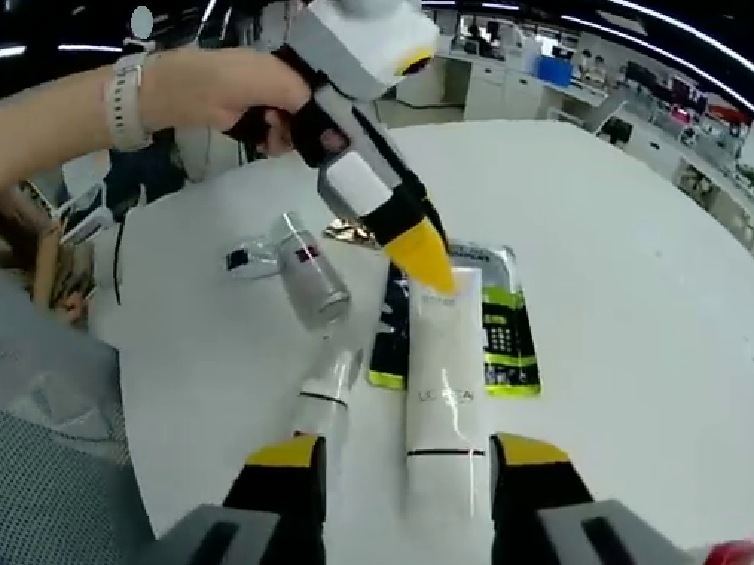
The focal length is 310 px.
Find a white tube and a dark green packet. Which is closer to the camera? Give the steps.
White tube: at (448, 436), depth ≈ 14.5 cm
Dark green packet: at (510, 369), depth ≈ 20.6 cm
Comparison: 14.5 < 20.6
Closer to the camera: white tube
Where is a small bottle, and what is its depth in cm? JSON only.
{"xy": [316, 290], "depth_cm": 21.1}
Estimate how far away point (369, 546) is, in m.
0.126
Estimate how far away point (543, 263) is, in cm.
28.9
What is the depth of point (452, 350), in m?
0.185
